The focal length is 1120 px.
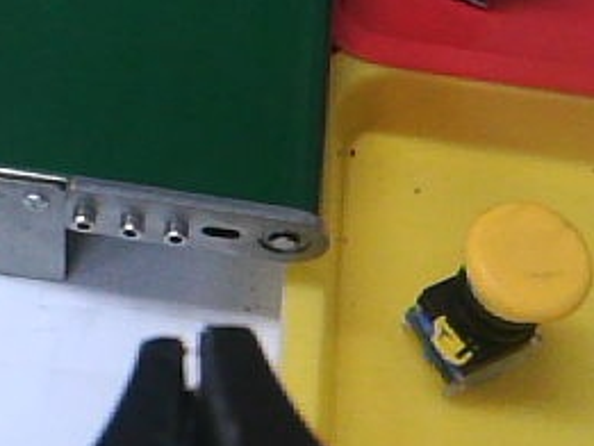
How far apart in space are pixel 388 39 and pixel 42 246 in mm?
152

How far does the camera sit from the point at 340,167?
421mm

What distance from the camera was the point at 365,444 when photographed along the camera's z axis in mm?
383

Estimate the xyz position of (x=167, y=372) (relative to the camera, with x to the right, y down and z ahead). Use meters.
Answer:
(-0.012, 0.014, 0.105)

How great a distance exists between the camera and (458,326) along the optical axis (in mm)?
364

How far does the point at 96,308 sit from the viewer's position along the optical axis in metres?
0.390

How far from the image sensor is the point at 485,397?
398 millimetres

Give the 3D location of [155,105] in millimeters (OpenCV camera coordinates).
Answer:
(-44, -37, 348)

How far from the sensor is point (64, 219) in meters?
0.343

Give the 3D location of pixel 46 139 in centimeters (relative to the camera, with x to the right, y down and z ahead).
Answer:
(-7.6, -2.5, 33.6)

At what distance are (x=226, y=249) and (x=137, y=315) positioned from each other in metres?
0.058

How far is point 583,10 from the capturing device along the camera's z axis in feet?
1.585

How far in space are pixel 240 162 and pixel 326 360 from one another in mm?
77

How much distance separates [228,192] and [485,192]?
0.436ft

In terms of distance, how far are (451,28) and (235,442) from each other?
0.393 metres

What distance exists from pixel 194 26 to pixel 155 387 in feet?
0.904

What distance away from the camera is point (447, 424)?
392 millimetres

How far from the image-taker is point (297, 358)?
1.199ft
